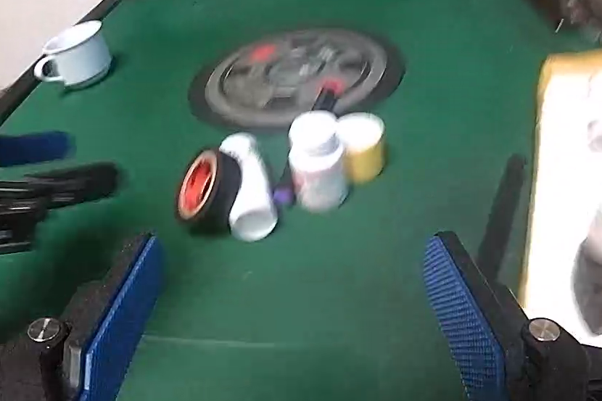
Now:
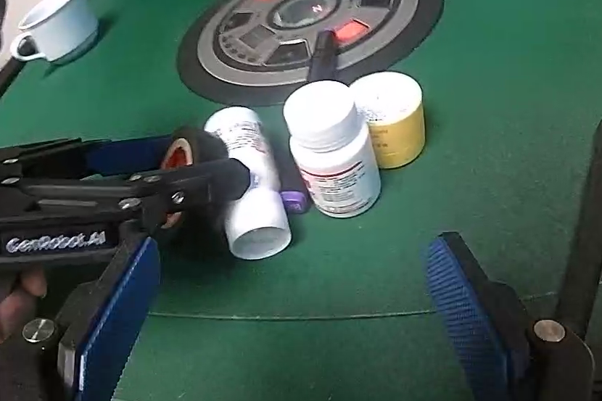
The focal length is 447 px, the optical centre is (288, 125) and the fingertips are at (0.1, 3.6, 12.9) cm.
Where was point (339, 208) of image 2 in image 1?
[318, 203]
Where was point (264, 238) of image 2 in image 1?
[255, 224]
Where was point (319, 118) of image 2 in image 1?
[312, 136]
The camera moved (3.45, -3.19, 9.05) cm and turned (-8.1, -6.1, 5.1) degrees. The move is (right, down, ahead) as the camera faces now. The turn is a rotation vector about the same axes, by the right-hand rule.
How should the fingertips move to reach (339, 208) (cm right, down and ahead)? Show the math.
In image 1: (318, 203)
Lens distortion: small
Without the rotation = (318, 203) rotated by (8.1, 6.1, -5.1) degrees = (370, 135)
Parallax in y = 135 − 208 = -73 px
Pixels from centre = 135 − 125 = 10 px
Depth = (focal length × move down − pixels from centre × move ahead) / parallax = (447 × (-3.19) − 10 × 9.05) / (-73) = (-1425.93 − 90.5) / (-73) = -1516.43 / (-73) = 20.8 cm
Right of the camera = (x − centre x) × depth / focal length = (339 − 288) × 20.8 / 447 = 2.4 cm
Down from the camera = (y − centre y) × depth / focal length = (208 − 125) × 20.8 / 447 = 3.9 cm
From the fingertips = (right, down, depth) − fingertips = (2.4, 3.9, 20.8) − (0.1, 3.6, 12.9) = (2.3, 0.3, 7.9) cm
Is that point where the fingertips would close? no
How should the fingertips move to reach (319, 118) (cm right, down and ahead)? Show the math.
In image 1: (312, 136)
Lens distortion: small
Without the rotation = (312, 136) rotated by (8.1, 6.1, -5.1) degrees = (359, 68)
Parallax in y = 68 − 118 = -50 px
Pixels from centre = 68 − 125 = -57 px
Depth = (focal length × move down − pixels from centre × move ahead) / parallax = (447 × (-3.19) − (-57) × 9.05) / (-50) = (-1425.93 − (-515.85)) / (-50) = -910.08 / (-50) = 18.2 cm
Right of the camera = (x − centre x) × depth / focal length = (319 − 288) × 18.2 / 447 = 1.3 cm
Down from the camera = (y − centre y) × depth / focal length = (118 − 125) × 18.2 / 447 = -0.3 cm
From the fingertips = (right, down, depth) − fingertips = (1.3, -0.3, 18.2) − (0.1, 3.6, 12.9) = (1.2, -3.9, 5.3) cm
Is that point where the fingertips would close? no
